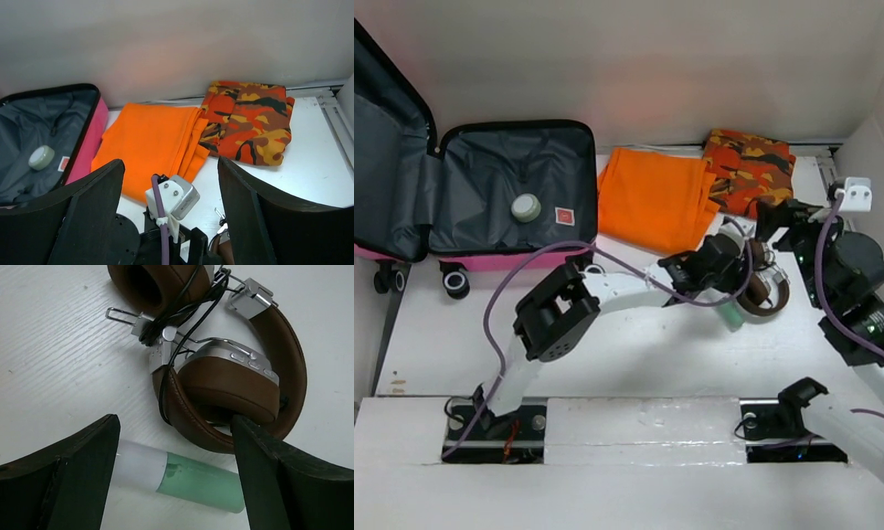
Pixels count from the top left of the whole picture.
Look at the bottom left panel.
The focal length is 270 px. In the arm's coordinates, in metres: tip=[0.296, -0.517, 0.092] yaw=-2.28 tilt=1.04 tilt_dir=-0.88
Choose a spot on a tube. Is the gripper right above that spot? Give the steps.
Tube: pixel (191, 479)
Spot straight below the gripper: (153, 422)
Offset right in the image ≈ 0.024 m
Offset up in the image ≈ -0.043 m
Image right, in the arm's axes = (cos(yaw), sin(yaw)) = (cos(-2.28), sin(-2.28)) = (-0.651, -0.759)
Image up, in the arm's axes = (-sin(yaw), cos(yaw)) = (0.759, -0.651)
Move = offset right · image right + offset up · image up = 0.024 · (-0.651, -0.759) + (-0.043) · (0.759, -0.651) = (-0.048, 0.010) m
New position = tip + move = (0.296, -0.517) + (-0.048, 0.010) = (0.248, -0.507) m
Distance to move = √((-0.048)² + 0.010²) = 0.049 m
Lined up (within 0.02 m)? 0.049 ≥ 0.02, so no
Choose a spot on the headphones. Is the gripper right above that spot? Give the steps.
Headphones: pixel (238, 380)
Spot straight below the gripper: (153, 422)
Offset right in the image ≈ 0.042 m
Offset up in the image ≈ 0.024 m
Image right, in the arm's axes = (cos(yaw), sin(yaw)) = (cos(-2.28), sin(-2.28)) = (-0.651, -0.759)
Image up, in the arm's axes = (-sin(yaw), cos(yaw)) = (0.759, -0.651)
Move = offset right · image right + offset up · image up = 0.042 · (-0.651, -0.759) + 0.024 · (0.759, -0.651) = (-0.009, -0.048) m
New position = tip + move = (0.296, -0.517) + (-0.009, -0.048) = (0.287, -0.565) m
Distance to move = √((-0.009)² + (-0.048)²) = 0.049 m
Lined up (within 0.02 m)? 0.049 ≥ 0.02, so no
